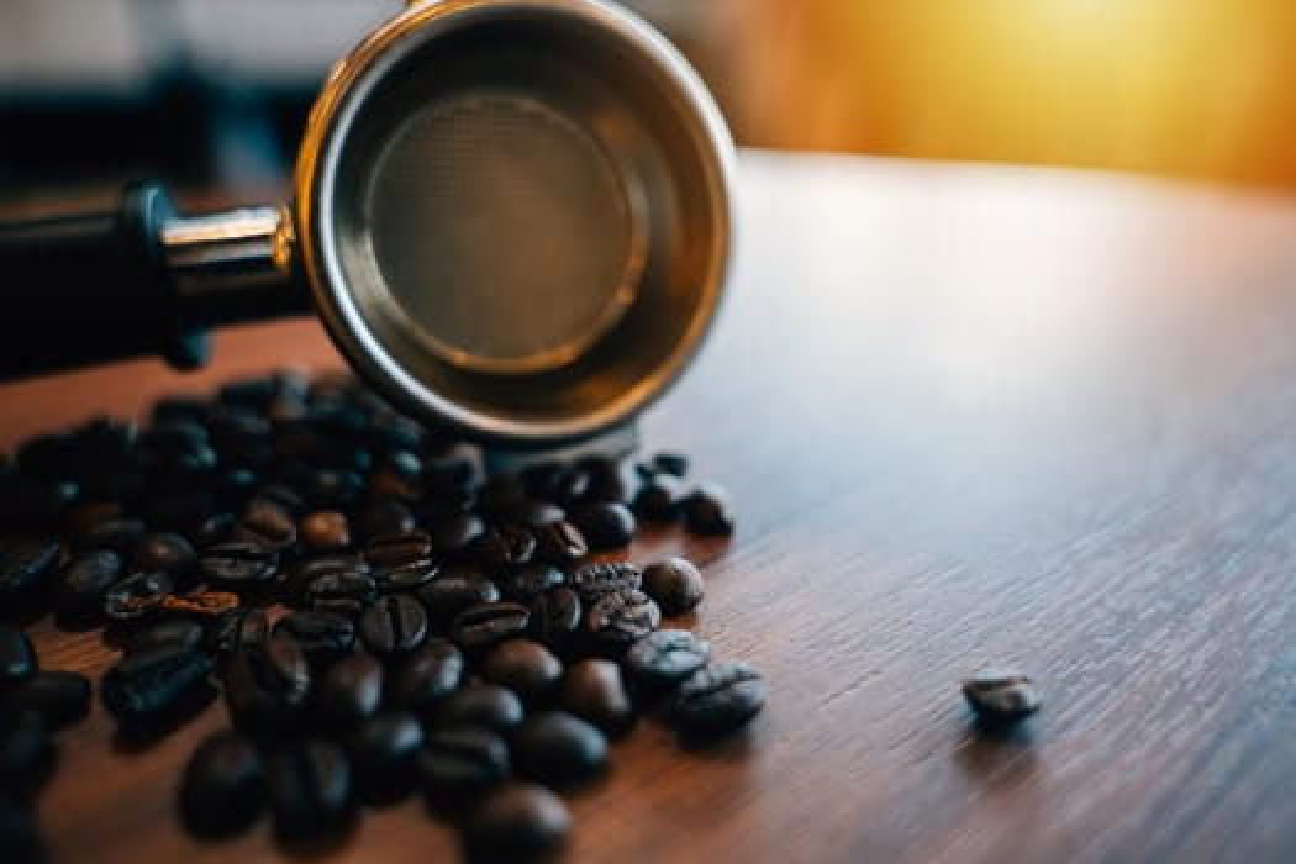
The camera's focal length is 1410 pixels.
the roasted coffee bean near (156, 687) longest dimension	1.2 cm
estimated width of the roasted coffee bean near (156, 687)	0.8 cm
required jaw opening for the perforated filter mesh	4.2 cm
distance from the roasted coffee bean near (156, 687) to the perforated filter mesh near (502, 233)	8.4 cm
